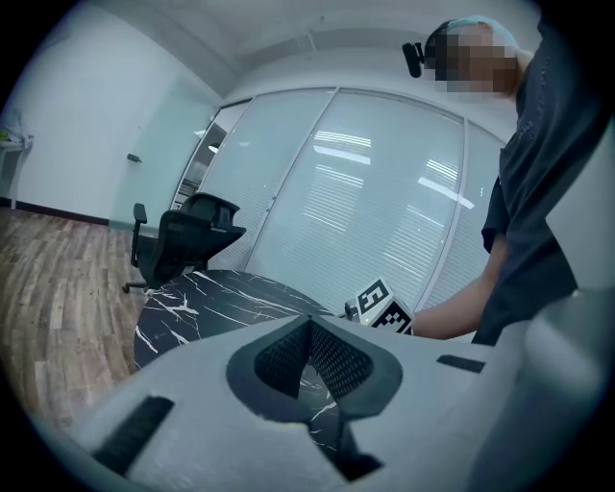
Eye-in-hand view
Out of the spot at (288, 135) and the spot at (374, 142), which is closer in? spot at (374, 142)
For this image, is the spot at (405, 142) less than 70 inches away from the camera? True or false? true
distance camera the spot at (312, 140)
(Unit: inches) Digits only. 36.9
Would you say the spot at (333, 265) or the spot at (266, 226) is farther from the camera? spot at (266, 226)
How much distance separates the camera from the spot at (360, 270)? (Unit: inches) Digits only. 29.8
